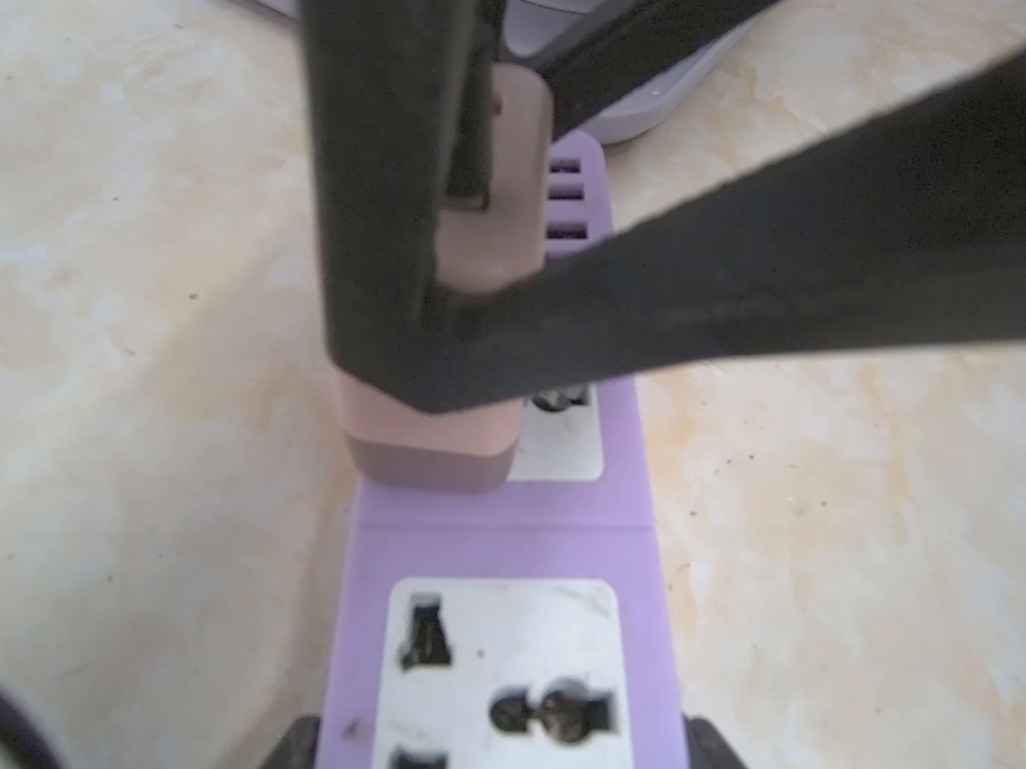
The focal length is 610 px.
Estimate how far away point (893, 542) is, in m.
0.130
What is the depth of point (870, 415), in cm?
14.8
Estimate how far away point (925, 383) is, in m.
0.155
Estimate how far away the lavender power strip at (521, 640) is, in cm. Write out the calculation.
Actual span ~ 4.5 cm
Opposite edges: (334, 640), (671, 640)
Span in pixels = 671 - 334 = 337 px
Distance = focal length * actual span / span in pixels = 610 * 4.5 / 337 = 8.1 cm
